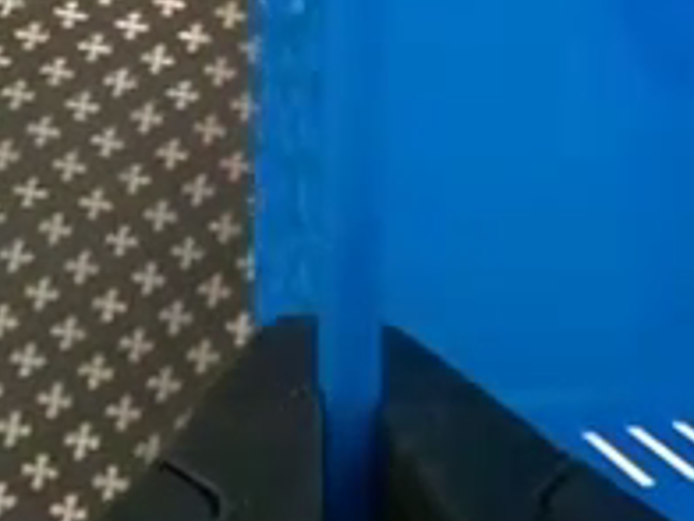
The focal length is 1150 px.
Is pixel (642, 122) at a shallower depth than pixel (260, 384)? Yes or no?
=> No
Is pixel (547, 338) at a shallower depth than pixel (345, 501)? Yes or no?
=> No
Is pixel (561, 8) at a shallower depth than pixel (65, 189)? Yes or no?
=> Yes
For this image, determine the depth of pixel (571, 242).
=> About 19.5 cm
need distance pixel (642, 122) to pixel (260, 384)
=> About 12.6 cm
